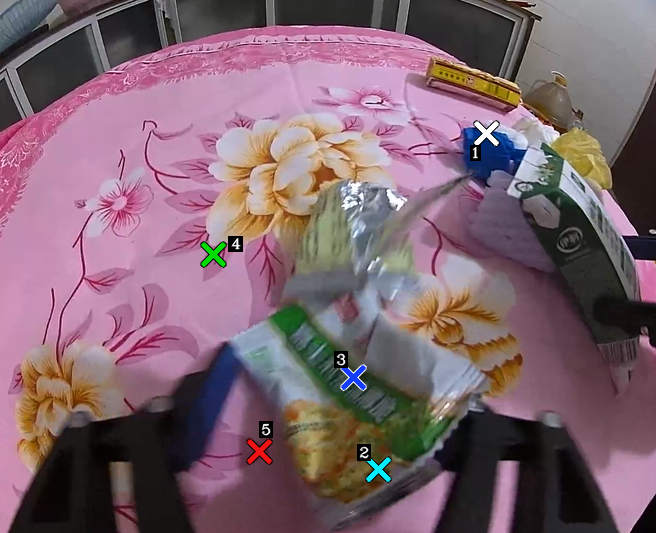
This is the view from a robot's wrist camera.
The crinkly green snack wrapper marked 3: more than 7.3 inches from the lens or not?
nope
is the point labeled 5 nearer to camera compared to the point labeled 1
yep
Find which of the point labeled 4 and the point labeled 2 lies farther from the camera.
Looking at the point labeled 4 and the point labeled 2, the one further back is the point labeled 4.
